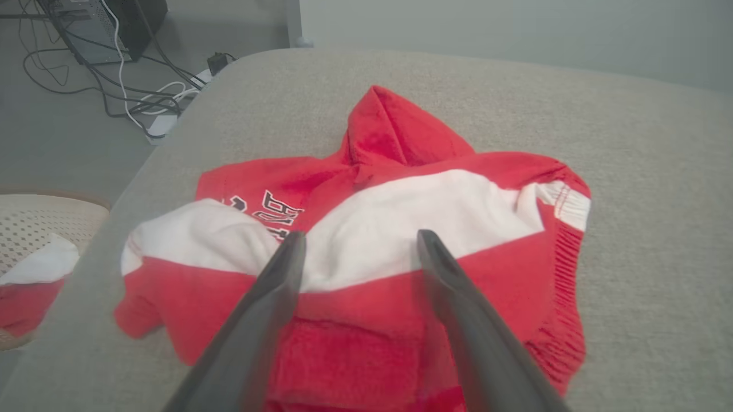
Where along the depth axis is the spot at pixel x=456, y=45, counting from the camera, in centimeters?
56.4 centimeters
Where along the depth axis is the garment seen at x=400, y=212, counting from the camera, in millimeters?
108 millimeters
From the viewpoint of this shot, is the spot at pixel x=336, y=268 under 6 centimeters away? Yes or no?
No
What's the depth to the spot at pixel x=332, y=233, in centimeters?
10.1 centimeters
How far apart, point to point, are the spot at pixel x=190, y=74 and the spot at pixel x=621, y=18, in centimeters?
121.6 centimeters
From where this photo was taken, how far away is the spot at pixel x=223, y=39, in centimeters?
119.1 centimeters
